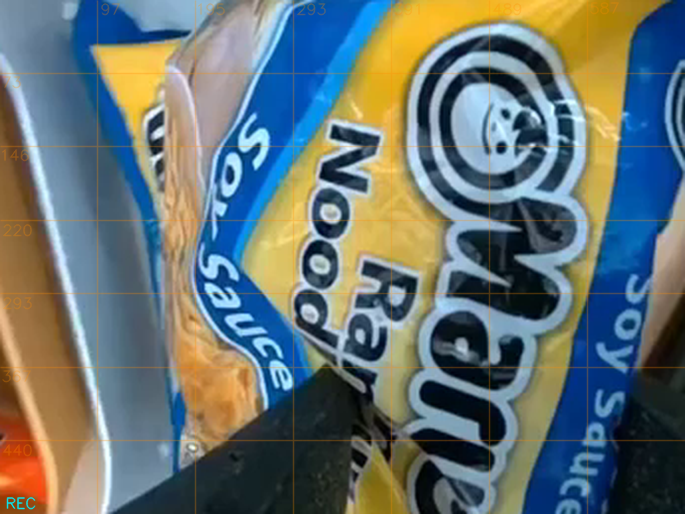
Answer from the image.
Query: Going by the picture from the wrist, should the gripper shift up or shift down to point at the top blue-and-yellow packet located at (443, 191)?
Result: up
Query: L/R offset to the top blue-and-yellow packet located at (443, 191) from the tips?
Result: left 0.005 metres
